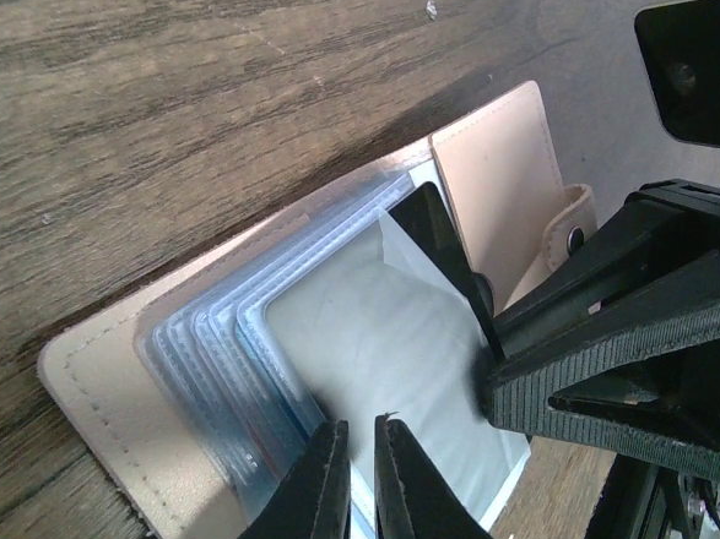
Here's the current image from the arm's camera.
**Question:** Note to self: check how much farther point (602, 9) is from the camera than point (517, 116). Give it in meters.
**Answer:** The gap is 0.090 m.

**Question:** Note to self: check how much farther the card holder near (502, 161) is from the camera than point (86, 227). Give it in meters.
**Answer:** The gap is 0.075 m.

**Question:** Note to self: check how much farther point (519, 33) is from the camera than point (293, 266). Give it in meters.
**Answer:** The gap is 0.095 m.

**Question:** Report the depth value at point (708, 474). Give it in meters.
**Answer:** Close to 0.122 m.

